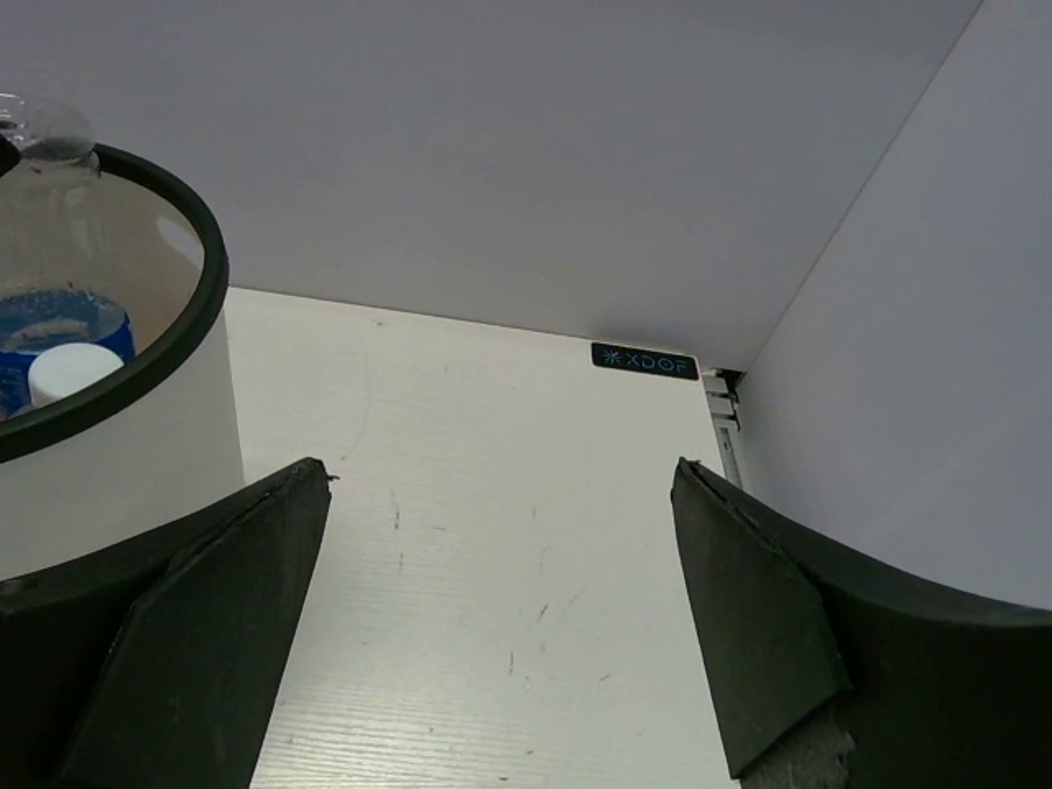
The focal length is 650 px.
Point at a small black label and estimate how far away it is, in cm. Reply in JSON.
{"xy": [615, 357], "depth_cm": 64.6}
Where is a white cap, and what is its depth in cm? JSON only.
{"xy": [68, 369], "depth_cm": 24.0}
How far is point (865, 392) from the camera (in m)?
0.49
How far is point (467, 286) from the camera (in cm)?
60.7
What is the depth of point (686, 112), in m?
0.48
